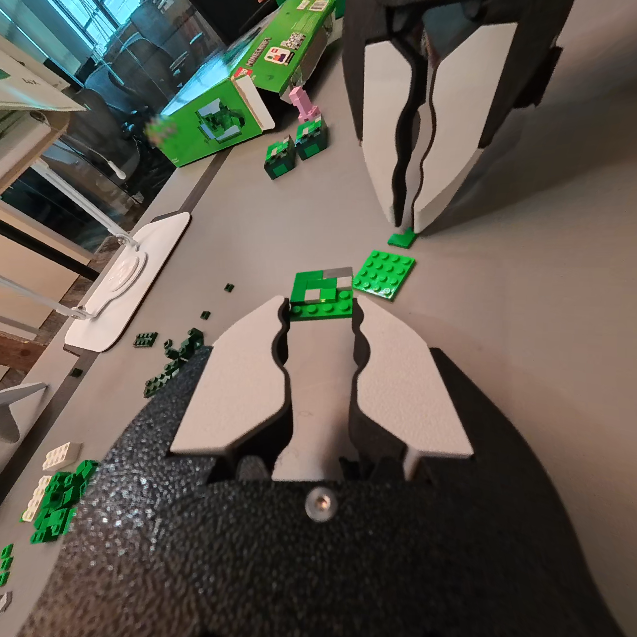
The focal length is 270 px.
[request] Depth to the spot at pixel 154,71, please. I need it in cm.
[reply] 271.4 centimetres.
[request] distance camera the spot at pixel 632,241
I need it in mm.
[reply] Around 122 millimetres.
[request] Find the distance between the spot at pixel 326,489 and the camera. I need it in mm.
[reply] Looks like 52 millimetres.
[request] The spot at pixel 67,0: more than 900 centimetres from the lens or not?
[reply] No
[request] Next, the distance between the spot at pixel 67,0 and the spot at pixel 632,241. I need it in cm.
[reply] 697.8 centimetres or so.
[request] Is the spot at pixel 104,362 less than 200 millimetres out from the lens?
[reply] No
